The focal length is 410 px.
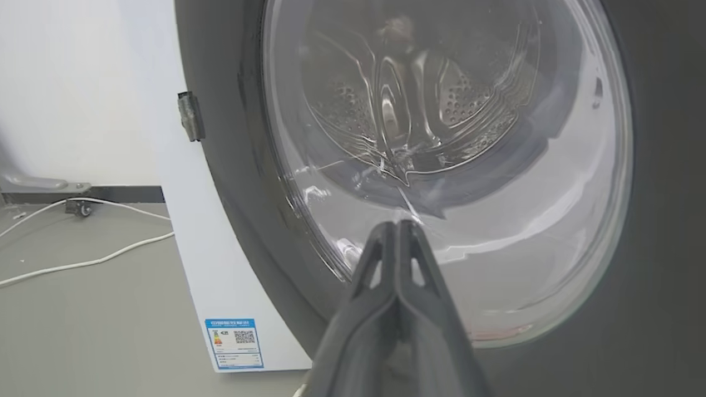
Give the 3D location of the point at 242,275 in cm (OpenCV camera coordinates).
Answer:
(-14.2, 10.1, 55.8)

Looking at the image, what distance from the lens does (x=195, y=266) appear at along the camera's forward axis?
555 millimetres

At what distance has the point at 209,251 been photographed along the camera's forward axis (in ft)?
1.777

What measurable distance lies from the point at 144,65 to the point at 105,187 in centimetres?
87.4

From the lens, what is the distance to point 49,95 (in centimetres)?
104.9

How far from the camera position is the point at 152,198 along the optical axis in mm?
1182

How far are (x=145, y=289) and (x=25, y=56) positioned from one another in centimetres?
60.4

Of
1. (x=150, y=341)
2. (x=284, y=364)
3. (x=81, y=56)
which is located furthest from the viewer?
(x=81, y=56)

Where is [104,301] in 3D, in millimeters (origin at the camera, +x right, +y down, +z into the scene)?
(-483, 202, 863)

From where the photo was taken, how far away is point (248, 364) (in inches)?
25.49

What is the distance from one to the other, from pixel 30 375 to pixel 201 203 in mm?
496

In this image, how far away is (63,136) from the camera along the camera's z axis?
3.606 feet

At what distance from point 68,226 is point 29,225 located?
10.2 centimetres

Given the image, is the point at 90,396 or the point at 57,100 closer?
the point at 90,396

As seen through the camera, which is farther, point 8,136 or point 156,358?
point 8,136

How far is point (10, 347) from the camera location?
0.770m

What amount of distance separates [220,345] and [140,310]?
0.295m

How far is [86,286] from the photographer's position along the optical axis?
2.976 feet

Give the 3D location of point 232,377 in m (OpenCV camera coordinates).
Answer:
(-0.192, 0.290, 0.684)

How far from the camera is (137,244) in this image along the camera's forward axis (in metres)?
1.030

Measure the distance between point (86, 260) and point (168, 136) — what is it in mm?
679

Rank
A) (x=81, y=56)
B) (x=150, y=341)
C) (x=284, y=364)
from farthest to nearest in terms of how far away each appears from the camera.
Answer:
1. (x=81, y=56)
2. (x=150, y=341)
3. (x=284, y=364)

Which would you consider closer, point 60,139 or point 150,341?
point 150,341
